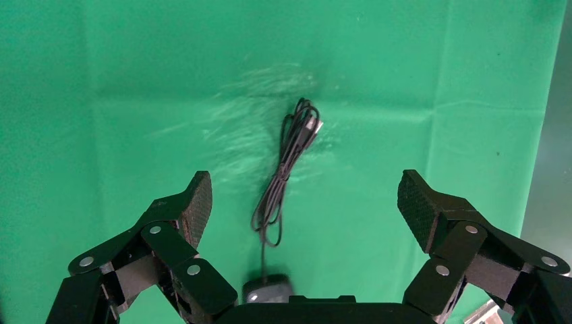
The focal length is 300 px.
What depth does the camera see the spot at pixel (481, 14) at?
30.5 cm

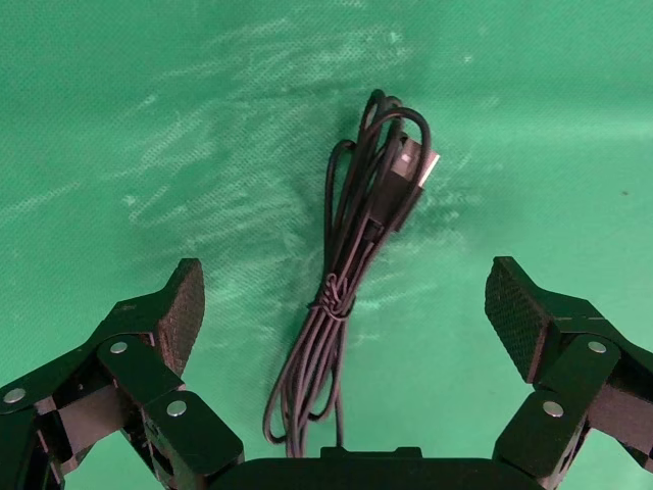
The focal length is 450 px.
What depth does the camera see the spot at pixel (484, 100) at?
16.8 cm

